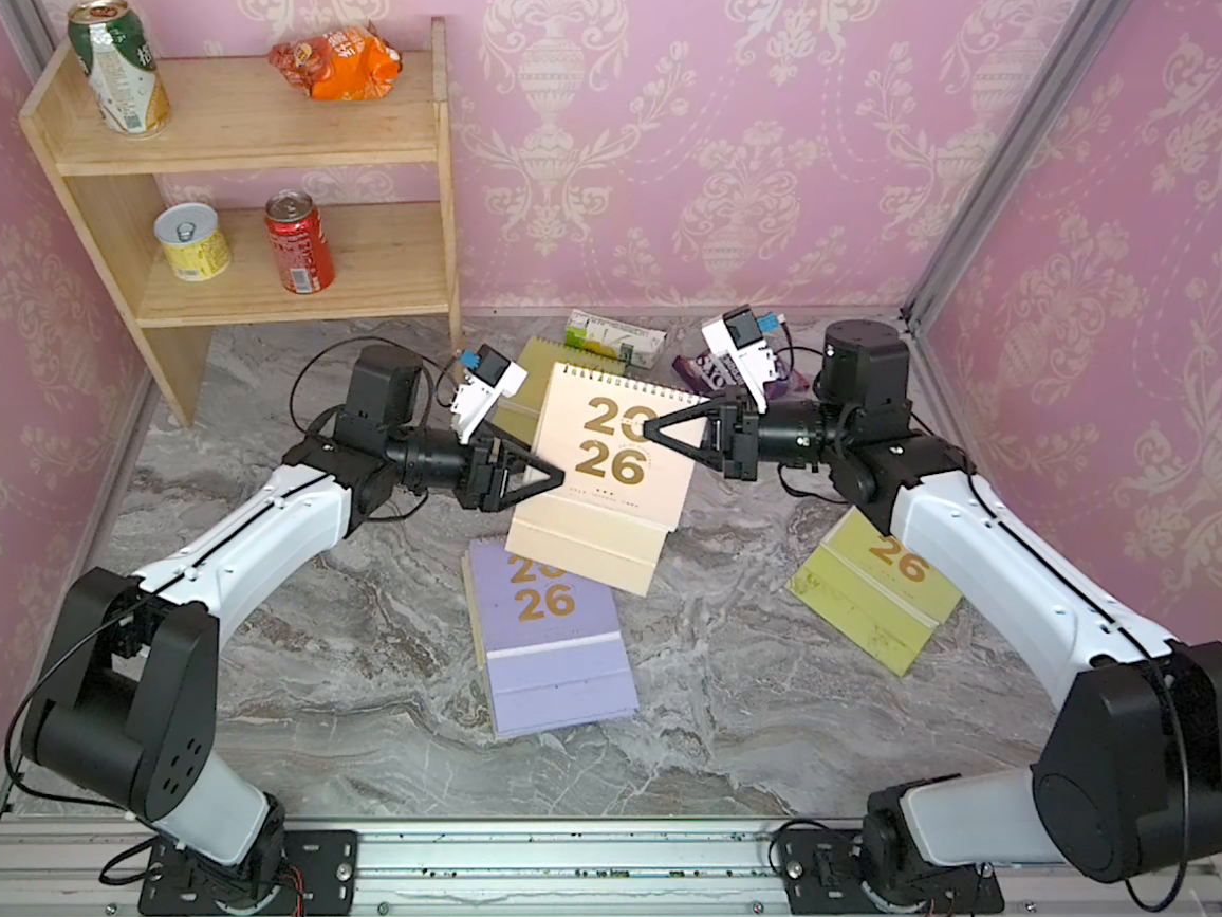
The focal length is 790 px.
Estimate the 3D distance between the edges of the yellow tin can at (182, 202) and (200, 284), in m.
0.10
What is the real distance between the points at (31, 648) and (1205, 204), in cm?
134.9
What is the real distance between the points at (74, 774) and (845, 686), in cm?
75.7
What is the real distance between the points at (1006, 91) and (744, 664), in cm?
77.1
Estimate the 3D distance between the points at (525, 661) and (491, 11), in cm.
73.1
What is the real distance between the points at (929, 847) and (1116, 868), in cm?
22.6
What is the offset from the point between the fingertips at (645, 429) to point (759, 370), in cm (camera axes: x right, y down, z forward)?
9.5, -5.5, -4.1
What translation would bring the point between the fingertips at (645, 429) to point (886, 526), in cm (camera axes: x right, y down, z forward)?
16.2, 6.7, -13.6
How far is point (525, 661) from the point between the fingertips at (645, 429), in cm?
30.1
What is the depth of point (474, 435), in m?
0.74
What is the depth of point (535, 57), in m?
0.94
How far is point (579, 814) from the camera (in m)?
0.79
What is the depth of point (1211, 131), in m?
0.76
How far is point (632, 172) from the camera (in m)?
1.07
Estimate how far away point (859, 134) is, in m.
1.03
